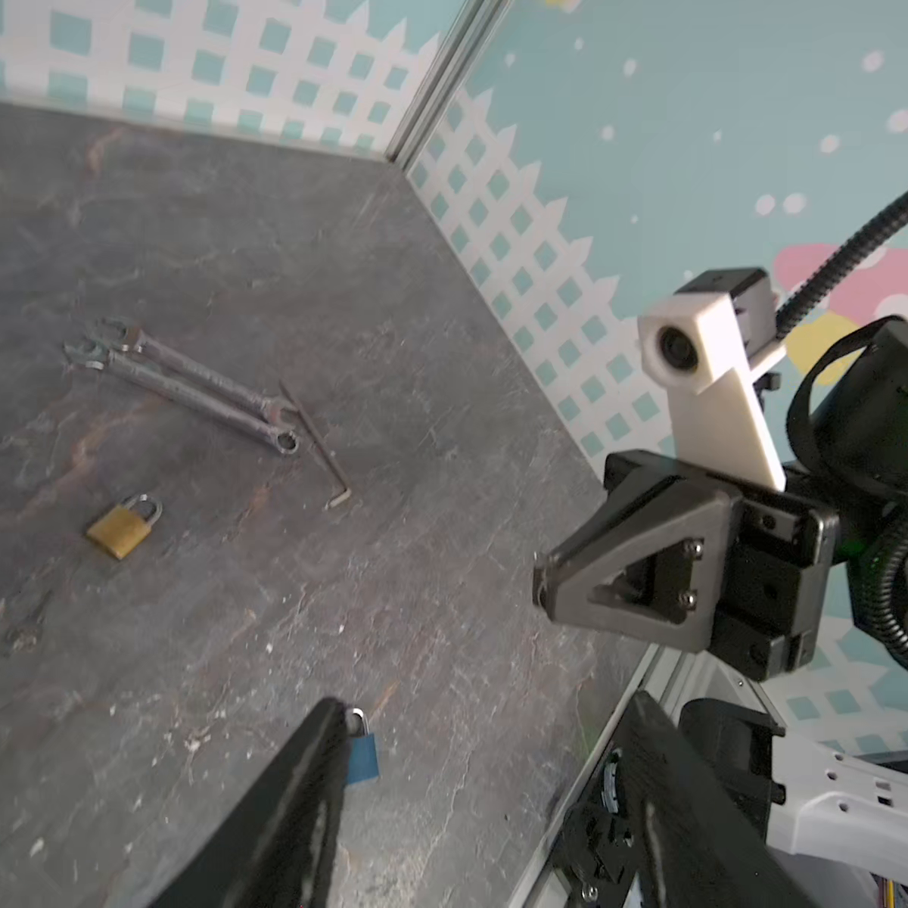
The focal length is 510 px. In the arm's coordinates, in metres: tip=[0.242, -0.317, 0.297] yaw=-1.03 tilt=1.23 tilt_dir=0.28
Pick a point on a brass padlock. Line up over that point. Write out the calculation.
Brass padlock: pixel (122, 527)
Where the gripper would land: (160, 828)
Error right in the picture: about -0.074 m
Error up in the picture: about 0.141 m
Picture right, in the arm's axes = (cos(yaw), sin(yaw)) = (cos(-1.03), sin(-1.03)) = (0.515, -0.857)
Picture up, in the arm's axes = (-sin(yaw), cos(yaw)) = (0.857, 0.515)
Move = error right * picture right + error up * picture up = -0.074 * (0.515, -0.857) + 0.141 * (0.857, 0.515) = (0.083, 0.136) m
New position = tip + move = (0.242, -0.317) + (0.083, 0.136) = (0.325, -0.181) m
Distance to move = sqrt(0.083^2 + 0.136^2) = 0.159 m
Lined up to begin with (within 0.02 m)? 0.159 >= 0.02, so no
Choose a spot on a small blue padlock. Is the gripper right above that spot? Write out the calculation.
Small blue padlock: pixel (364, 770)
Where the gripper would land: (160, 828)
Error right in the picture: about 0.111 m
Error up in the picture: about 0.032 m
Picture right, in the arm's axes = (cos(yaw), sin(yaw)) = (cos(-1.03), sin(-1.03)) = (0.515, -0.857)
Picture up, in the arm's axes = (-sin(yaw), cos(yaw)) = (0.857, 0.515)
Move = error right * picture right + error up * picture up = 0.111 * (0.515, -0.857) + 0.032 * (0.857, 0.515) = (0.085, -0.079) m
New position = tip + move = (0.242, -0.317) + (0.085, -0.079) = (0.327, -0.396) m
Distance to move = sqrt(0.085^2 + (-0.079)^2) = 0.116 m
Lined up (within 0.02 m)? 0.116 >= 0.02, so no
